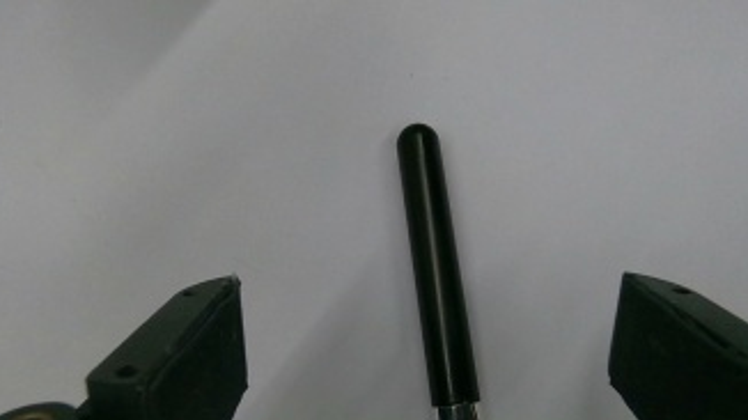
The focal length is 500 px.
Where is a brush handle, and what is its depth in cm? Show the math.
Position in the image: (448, 352)
Edge pixels: (414, 125), (456, 404)
Span in pixels = √((456 − 414)² + (404 − 125)²) = 282 px
Physical span ≈ 7.4 cm
Depth = focal length × physical span / span in pixels = 500 × 7.4 / 282 = 13.1 cm
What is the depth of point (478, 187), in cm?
13.8
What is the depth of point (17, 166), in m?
0.156
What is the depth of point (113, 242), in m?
0.147
